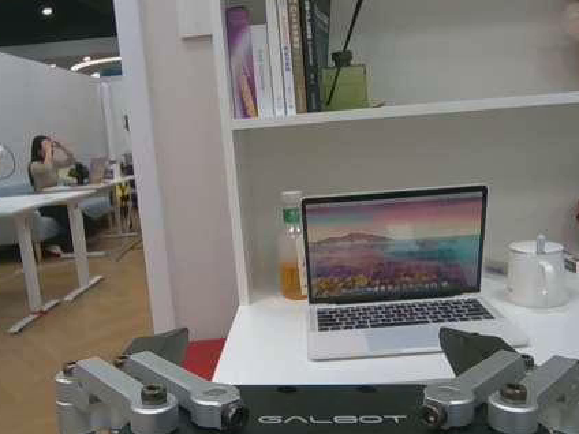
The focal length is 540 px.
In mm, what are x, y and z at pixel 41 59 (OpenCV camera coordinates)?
(-2848, -1812, 6132)

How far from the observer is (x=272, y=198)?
120.1cm

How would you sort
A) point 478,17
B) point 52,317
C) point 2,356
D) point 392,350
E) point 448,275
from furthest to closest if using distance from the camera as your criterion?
1. point 52,317
2. point 2,356
3. point 478,17
4. point 448,275
5. point 392,350

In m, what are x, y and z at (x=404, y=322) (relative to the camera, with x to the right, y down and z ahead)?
(0.180, 0.165, 0.840)

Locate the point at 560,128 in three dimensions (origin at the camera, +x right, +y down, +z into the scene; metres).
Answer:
(0.590, -0.192, 1.168)

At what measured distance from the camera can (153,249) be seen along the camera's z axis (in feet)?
4.023

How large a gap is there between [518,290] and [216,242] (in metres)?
0.646

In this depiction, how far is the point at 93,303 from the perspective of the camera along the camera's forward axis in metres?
3.544

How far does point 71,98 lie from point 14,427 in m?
4.734

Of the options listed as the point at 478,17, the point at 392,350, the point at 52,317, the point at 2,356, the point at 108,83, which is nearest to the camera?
the point at 392,350

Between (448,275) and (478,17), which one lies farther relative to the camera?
(478,17)

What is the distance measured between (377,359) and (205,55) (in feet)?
2.478

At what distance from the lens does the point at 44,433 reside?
6.638ft

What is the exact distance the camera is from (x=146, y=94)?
1.172m

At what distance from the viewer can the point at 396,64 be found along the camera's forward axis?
3.783ft

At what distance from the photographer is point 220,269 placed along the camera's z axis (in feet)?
4.071

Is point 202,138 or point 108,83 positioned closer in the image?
point 202,138

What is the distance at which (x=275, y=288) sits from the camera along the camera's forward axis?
1.092 m

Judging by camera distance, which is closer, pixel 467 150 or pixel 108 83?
pixel 467 150

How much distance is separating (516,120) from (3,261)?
4.918 meters

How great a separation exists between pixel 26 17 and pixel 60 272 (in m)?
3.307

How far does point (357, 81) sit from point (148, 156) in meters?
0.489

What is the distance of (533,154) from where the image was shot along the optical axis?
1.178 meters
